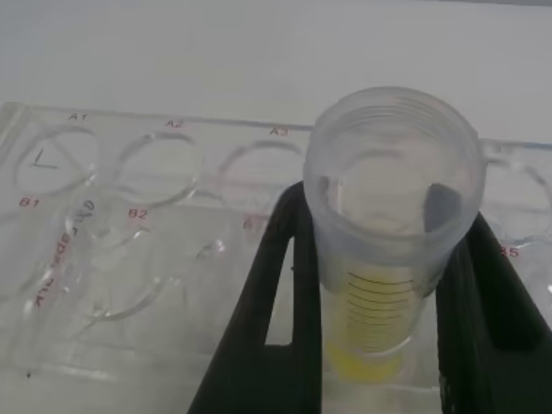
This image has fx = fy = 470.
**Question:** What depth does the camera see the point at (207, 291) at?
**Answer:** It's roughly 21.0 centimetres from the lens.

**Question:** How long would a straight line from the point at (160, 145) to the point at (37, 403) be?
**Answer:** Somewhere around 13.2 centimetres.

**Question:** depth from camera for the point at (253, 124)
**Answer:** 26.0 centimetres.

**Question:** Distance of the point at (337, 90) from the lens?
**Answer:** Approximately 26.5 centimetres.

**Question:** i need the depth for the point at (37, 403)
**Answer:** Somewhere near 19.7 centimetres.

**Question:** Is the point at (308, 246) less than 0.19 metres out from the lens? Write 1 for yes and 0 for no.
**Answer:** 1

